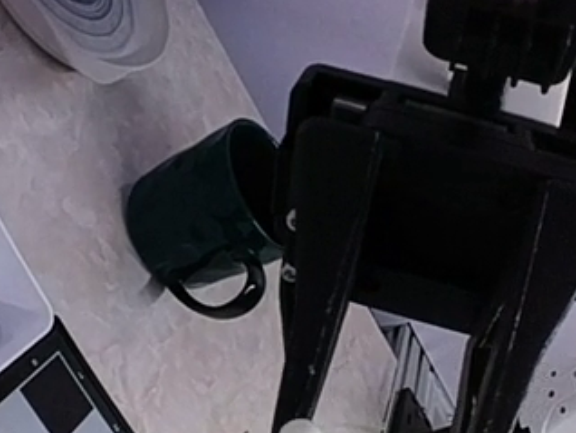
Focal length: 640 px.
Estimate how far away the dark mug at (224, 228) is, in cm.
38.5
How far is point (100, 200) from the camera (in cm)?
37.7
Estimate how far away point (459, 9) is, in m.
0.130
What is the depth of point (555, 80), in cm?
13.5
